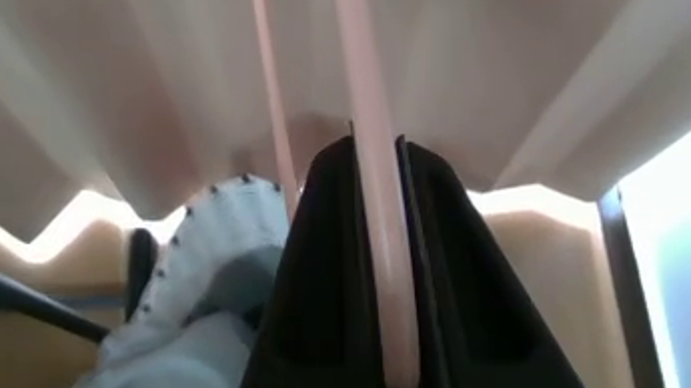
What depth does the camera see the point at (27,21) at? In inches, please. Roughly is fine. Relative to the camera, the point at (27,21) sits at a depth of 22 inches.
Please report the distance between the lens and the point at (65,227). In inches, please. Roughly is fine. The range from the camera to the point at (65,227) is 40 inches.
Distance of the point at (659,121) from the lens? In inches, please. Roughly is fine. The z-distance from the camera to the point at (659,121) is 33 inches.
